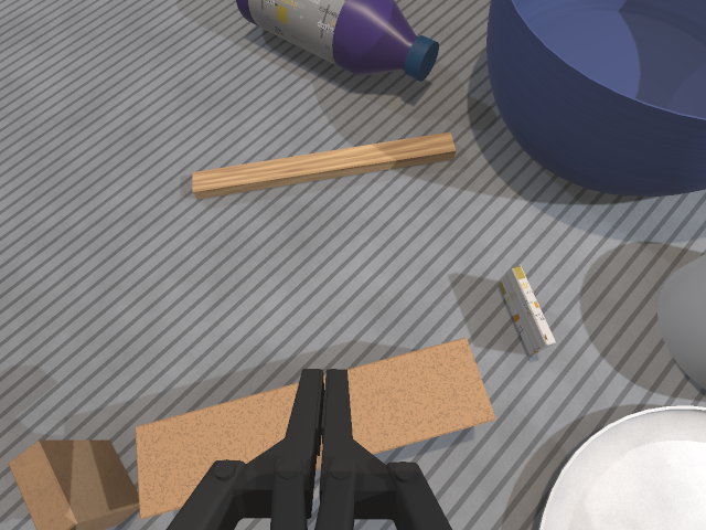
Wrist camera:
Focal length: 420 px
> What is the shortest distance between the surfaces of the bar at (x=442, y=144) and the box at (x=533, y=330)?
~107 mm
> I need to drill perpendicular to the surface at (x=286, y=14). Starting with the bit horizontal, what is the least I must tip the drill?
~22 degrees
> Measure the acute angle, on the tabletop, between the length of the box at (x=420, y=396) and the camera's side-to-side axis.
~14 degrees
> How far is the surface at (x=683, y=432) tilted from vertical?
~73 degrees
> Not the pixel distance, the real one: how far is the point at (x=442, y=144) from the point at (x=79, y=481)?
~313 mm
